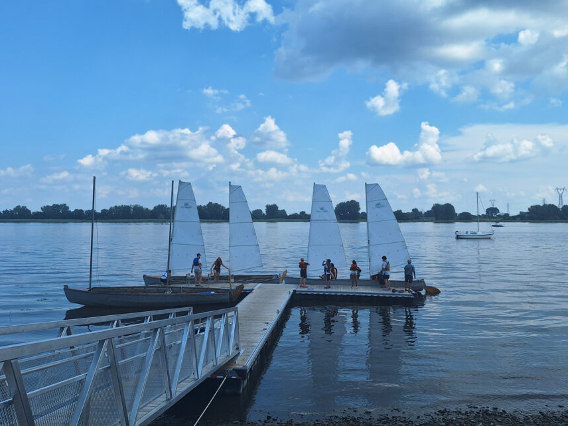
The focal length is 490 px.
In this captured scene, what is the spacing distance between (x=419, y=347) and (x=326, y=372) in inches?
195

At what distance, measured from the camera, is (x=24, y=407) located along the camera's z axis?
202 inches

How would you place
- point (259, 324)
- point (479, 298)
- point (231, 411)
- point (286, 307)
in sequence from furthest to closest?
point (479, 298)
point (286, 307)
point (259, 324)
point (231, 411)

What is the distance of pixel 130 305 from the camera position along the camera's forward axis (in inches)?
1070

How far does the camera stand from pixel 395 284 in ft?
101

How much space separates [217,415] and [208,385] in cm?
100

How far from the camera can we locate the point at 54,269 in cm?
4875

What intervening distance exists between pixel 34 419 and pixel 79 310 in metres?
24.6

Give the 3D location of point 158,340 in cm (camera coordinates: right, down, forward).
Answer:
(-228, 232, 893)

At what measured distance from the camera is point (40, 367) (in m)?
6.12

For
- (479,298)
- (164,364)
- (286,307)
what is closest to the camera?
(164,364)

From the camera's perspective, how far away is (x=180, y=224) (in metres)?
30.9

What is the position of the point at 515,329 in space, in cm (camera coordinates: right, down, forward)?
(1025, 516, 2145)

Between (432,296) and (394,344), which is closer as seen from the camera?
(394,344)

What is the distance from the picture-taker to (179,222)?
30810 millimetres

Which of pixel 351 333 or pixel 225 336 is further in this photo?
pixel 351 333

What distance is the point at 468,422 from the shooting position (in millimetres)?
10980

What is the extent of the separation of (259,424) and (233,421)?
0.63 metres

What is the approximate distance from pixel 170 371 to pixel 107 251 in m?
69.6

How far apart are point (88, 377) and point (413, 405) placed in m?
8.69

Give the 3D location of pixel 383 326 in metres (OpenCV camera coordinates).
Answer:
(4.58, 5.22, 22.32)

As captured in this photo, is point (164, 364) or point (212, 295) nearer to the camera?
point (164, 364)

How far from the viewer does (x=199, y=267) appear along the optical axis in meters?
30.1
